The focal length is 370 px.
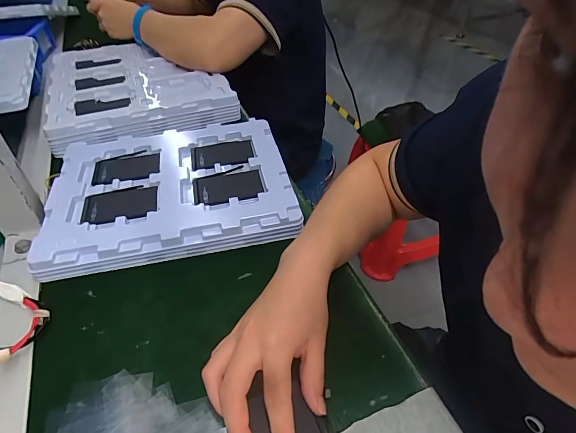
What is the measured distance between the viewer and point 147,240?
0.380m

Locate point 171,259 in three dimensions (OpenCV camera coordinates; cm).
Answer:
(-12.3, 4.5, 38.9)

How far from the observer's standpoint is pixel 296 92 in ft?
3.171

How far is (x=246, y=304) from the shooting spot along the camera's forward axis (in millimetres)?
354

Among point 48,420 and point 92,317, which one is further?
point 92,317

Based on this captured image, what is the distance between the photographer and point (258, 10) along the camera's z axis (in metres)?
0.636

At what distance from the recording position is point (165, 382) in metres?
0.299

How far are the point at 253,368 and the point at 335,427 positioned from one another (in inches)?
3.06

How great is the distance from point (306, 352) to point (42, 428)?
205mm

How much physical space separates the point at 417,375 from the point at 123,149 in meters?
0.435

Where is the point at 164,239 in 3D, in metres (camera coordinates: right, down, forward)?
(-0.126, 0.023, 0.376)

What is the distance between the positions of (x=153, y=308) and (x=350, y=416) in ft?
0.654

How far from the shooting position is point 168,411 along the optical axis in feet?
0.930

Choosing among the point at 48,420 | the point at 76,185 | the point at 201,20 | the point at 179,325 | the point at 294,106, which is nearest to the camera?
the point at 48,420

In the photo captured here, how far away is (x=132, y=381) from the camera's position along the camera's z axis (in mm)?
299

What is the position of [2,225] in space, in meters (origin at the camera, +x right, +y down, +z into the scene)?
(-0.311, 0.010, 0.398)

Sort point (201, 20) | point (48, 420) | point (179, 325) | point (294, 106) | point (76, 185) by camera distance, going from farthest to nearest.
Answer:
point (294, 106) → point (201, 20) → point (76, 185) → point (179, 325) → point (48, 420)

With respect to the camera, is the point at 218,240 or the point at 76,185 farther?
the point at 76,185

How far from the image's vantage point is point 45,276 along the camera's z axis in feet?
1.203

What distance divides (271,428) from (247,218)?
0.204 m

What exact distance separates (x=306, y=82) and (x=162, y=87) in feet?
1.500

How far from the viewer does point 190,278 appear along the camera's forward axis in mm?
375

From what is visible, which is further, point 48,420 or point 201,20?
point 201,20
